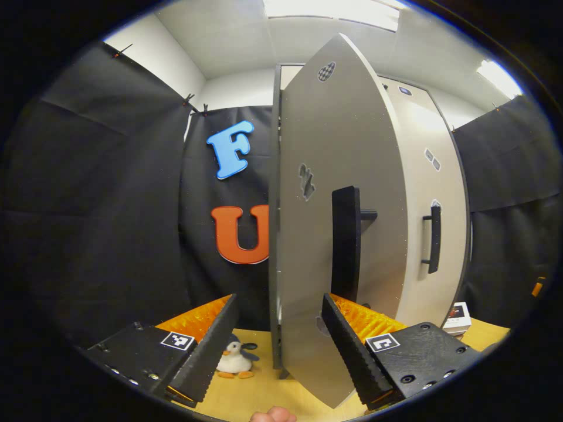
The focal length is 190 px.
How far away does pixel <256, 295> sit from the point where this was shot?
[A] 2727 millimeters
[B] 886 millimeters
[C] 4786 millimeters
[D] 1554 millimeters
Answer: [B] 886 millimeters
For pixel <138, 223> and pixel <205, 97>, which is farther from the camera?
[A] pixel <205, 97>
[B] pixel <138, 223>
Answer: [A] pixel <205, 97>
What distance is pixel <155, 257> from the camera at?
[A] 636 millimeters
[B] 388 millimeters
Answer: [A] 636 millimeters
Quick one: depth of pixel <170, 259>?
[A] 361 millimeters
[B] 735 millimeters
[C] 177 millimeters
Answer: [B] 735 millimeters
